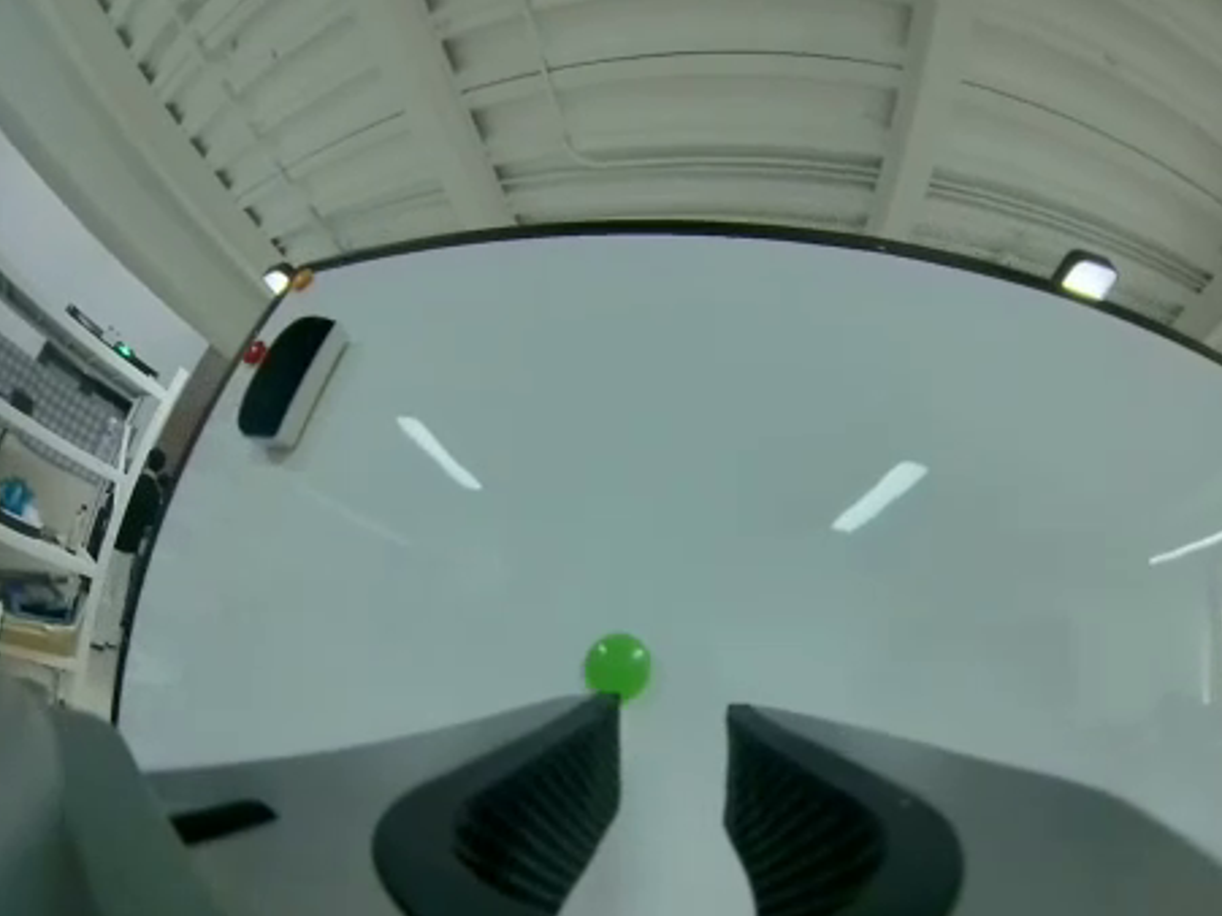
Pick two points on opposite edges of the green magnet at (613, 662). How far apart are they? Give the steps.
True size ≈ 3.2 cm
Edge pixels: (586, 654), (648, 674)
Size in pixels = sqrt((648 - 586)^2 + (674 - 654)^2) = 65 px
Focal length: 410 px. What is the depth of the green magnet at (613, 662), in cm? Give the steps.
Depth = focal length * true size / size in pixels = 410 * 3.2 / 65 = 20.2 cm
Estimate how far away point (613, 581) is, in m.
0.21
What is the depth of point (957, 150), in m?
0.99
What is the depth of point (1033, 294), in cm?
27.8
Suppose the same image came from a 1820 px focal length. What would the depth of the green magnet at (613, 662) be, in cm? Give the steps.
Depth = focal length * true size / size in pixels = 1820 * 3.2 / 65 = 89.6 cm
